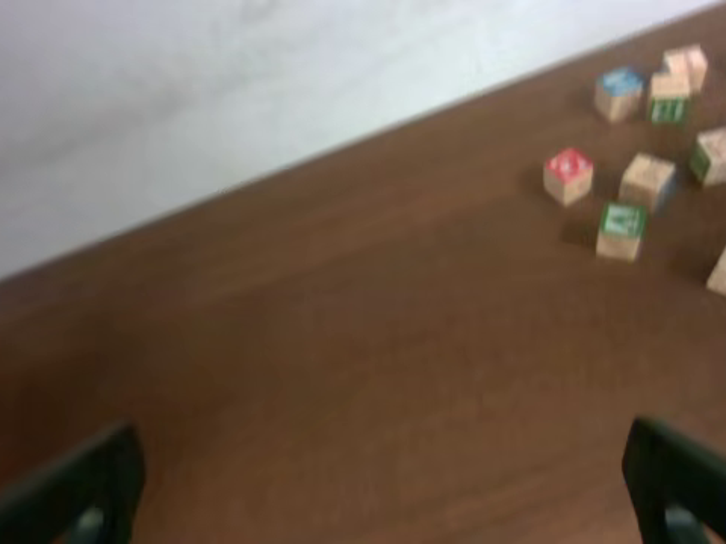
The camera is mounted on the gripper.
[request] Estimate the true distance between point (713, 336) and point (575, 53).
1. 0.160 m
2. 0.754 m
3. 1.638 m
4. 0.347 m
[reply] 4
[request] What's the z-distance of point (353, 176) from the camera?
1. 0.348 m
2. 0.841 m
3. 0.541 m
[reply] 3
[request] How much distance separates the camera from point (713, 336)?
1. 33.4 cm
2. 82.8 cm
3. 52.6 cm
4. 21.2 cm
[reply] 1
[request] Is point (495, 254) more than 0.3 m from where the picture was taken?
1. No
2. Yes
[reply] 2
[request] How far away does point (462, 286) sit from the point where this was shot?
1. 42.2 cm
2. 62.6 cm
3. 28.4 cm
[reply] 1
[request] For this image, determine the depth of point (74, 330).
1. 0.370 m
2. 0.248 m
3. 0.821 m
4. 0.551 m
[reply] 4
